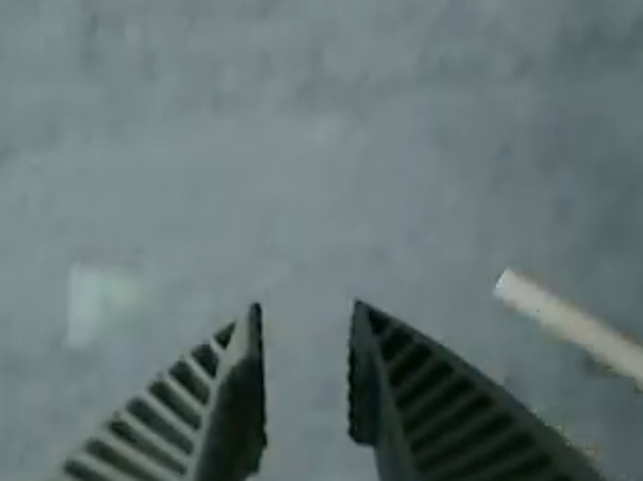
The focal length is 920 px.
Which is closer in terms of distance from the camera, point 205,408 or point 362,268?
point 205,408

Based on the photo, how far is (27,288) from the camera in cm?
35.2

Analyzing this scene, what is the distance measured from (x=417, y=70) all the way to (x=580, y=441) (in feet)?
0.49

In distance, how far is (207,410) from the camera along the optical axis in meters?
0.11

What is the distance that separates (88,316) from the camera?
0.34 m

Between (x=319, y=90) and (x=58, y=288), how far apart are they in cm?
12.5

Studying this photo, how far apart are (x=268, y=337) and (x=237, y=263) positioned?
30 millimetres

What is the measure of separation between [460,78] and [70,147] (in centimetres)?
15.7

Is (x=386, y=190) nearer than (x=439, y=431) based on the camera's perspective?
No

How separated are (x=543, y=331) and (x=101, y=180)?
6.97 inches

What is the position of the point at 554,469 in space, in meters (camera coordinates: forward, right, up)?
(0.096, 0.024, -0.023)

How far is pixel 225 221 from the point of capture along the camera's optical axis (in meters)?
0.35

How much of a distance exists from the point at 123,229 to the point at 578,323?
17.1 centimetres

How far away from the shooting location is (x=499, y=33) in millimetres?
356

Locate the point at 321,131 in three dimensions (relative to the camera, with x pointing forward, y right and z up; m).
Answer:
(0.354, 0.000, 0.042)

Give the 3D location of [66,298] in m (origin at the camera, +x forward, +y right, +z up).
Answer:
(0.349, -0.095, -0.022)

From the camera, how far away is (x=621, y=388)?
30.8cm

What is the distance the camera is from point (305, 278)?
33.6 cm

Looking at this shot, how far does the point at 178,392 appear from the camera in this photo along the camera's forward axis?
109 millimetres

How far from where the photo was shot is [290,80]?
1.191ft
